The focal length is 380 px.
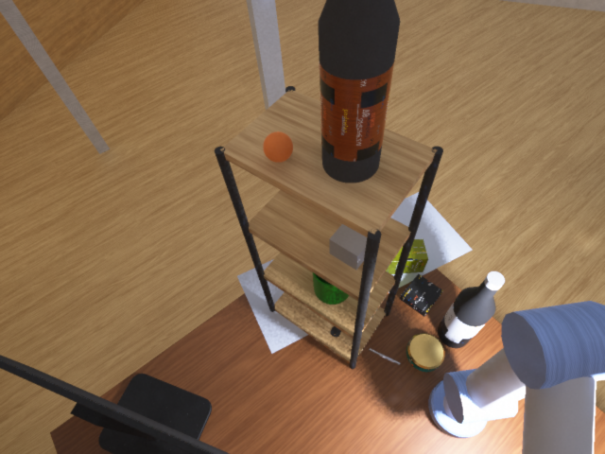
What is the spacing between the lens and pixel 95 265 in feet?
6.423

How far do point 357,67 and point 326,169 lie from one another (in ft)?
0.525

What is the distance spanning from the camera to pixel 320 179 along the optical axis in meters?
0.494

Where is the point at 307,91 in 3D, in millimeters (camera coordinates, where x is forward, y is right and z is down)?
(2654, 36, -947)

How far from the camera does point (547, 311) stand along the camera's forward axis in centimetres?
45.2

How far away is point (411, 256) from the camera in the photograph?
0.994m

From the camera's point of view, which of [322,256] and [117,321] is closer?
[322,256]

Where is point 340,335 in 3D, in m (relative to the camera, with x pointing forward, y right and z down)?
(0.950, 0.096, 0.270)

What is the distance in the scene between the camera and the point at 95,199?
2.215 metres

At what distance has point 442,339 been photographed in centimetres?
92.8

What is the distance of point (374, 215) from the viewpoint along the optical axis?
1.498 ft

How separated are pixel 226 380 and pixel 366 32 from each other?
32.91 inches

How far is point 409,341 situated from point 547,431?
48.5 cm

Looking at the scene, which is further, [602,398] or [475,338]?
[602,398]

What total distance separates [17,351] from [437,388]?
72.03 inches

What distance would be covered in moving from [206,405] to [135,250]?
1322 mm

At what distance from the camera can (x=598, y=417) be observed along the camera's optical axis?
0.827m

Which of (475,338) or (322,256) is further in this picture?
(475,338)

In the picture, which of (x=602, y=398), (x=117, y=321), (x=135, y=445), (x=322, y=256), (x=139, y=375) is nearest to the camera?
(x=322, y=256)

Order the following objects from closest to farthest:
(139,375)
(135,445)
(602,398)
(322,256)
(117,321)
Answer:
(322,256) → (135,445) → (139,375) → (602,398) → (117,321)

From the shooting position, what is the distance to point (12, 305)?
6.100 feet

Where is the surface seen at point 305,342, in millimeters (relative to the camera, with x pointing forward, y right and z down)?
(960, 8, 292)

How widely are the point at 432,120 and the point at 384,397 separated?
1.969 meters
